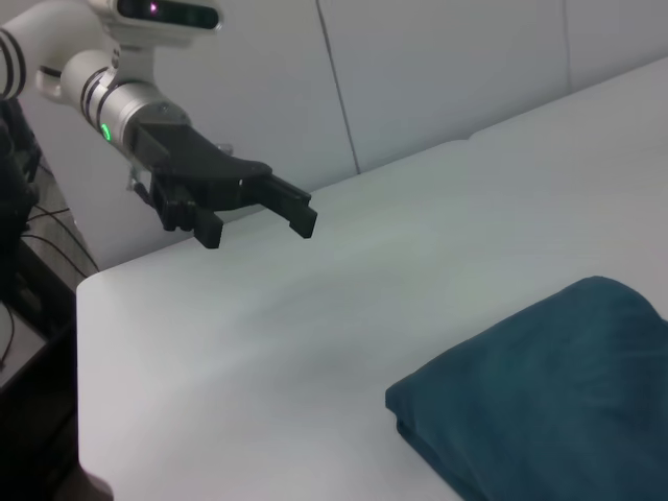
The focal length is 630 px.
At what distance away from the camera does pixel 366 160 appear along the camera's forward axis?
0.94 m

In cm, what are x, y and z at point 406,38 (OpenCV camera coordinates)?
(9.2, -29.8, 88.5)

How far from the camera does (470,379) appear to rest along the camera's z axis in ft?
1.50

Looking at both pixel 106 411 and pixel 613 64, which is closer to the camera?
pixel 106 411

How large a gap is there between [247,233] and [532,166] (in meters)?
0.37

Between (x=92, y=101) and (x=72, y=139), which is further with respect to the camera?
(x=72, y=139)

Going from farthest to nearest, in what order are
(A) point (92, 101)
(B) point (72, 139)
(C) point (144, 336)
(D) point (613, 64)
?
(D) point (613, 64)
(B) point (72, 139)
(C) point (144, 336)
(A) point (92, 101)

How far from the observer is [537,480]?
14.38 inches

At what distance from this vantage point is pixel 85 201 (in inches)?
31.91

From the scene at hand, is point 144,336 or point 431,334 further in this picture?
point 144,336

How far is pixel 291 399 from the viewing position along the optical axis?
49.8 centimetres

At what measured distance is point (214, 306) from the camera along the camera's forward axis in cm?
67.1

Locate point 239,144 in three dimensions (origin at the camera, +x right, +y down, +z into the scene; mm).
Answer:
(-137, -146, 859)

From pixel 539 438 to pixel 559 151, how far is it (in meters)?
0.51

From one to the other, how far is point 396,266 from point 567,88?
1.819 ft

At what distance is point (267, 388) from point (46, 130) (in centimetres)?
45.9

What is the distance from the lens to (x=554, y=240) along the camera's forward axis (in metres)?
0.61

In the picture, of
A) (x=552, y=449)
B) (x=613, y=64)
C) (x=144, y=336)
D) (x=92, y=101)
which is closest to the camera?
(x=552, y=449)

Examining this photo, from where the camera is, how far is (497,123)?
3.265 feet

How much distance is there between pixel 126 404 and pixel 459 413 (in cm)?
29.6

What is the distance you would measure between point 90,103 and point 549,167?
0.53 metres

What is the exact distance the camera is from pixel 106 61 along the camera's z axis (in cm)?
48.5

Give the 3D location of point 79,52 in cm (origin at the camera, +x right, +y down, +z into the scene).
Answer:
(-20.2, -15.5, 49.5)
